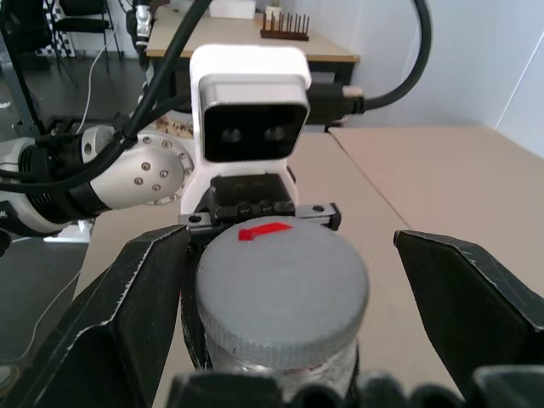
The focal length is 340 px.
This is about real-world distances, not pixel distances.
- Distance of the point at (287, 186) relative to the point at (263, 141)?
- 3.1 cm
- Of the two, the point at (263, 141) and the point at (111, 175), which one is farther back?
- the point at (111, 175)
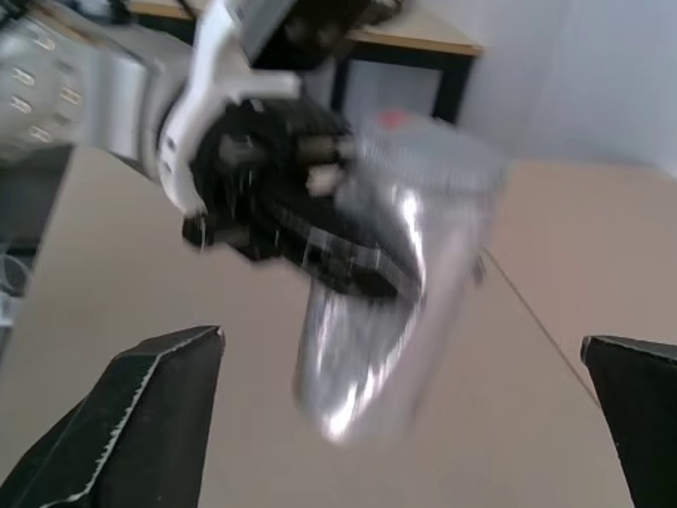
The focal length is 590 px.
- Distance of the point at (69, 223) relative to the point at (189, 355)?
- 45.5 cm
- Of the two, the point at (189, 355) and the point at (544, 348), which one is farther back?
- the point at (544, 348)
